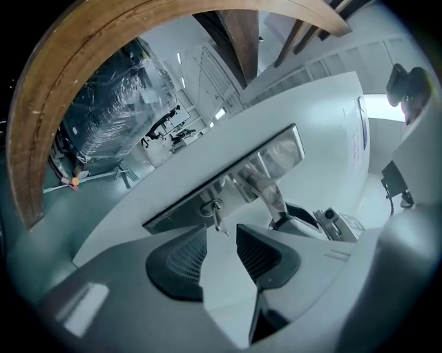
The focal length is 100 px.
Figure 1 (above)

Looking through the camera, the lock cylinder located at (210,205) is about fifteen centimetres away.
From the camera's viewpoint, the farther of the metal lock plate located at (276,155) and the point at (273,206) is the metal lock plate located at (276,155).
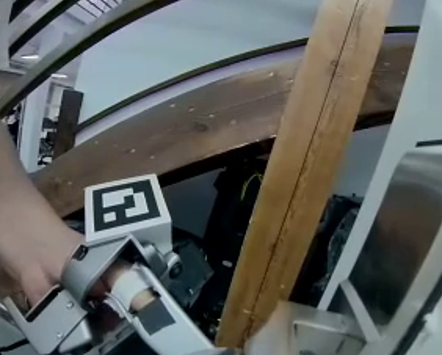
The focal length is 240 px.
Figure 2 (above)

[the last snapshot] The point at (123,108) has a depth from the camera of two hundred seven centimetres.
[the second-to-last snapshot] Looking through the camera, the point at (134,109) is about forty-six centimetres away.
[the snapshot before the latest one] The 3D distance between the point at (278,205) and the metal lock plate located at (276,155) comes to eight centimetres.
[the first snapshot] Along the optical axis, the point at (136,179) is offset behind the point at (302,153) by ninety-seven centimetres.
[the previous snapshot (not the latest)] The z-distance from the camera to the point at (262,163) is fifteen centimetres.
